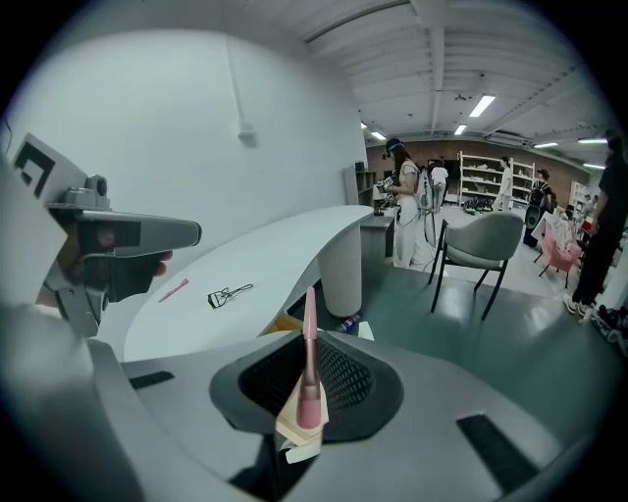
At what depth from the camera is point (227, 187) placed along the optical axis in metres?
0.668

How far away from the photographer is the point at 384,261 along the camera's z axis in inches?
63.38

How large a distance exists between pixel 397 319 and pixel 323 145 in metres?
1.573

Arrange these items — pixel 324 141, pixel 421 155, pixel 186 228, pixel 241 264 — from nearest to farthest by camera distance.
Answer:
pixel 186 228
pixel 241 264
pixel 324 141
pixel 421 155

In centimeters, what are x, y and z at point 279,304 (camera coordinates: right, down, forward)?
(-5.8, 8.4, 26.5)

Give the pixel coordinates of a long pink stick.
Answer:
[308,337]

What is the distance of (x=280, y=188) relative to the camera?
921 mm

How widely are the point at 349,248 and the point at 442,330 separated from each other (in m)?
0.866

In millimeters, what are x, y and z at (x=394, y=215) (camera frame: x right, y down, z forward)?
(1071, -555, 1711)

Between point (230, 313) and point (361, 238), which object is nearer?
point (230, 313)

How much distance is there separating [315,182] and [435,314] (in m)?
1.399

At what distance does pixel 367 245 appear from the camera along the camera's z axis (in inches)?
65.25

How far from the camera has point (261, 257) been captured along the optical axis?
0.466 m

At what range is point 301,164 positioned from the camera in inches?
40.12

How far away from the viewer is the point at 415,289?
44.79 inches

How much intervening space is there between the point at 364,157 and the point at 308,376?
2.486m

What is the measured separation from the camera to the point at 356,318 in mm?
1021

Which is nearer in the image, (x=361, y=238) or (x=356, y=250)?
(x=356, y=250)
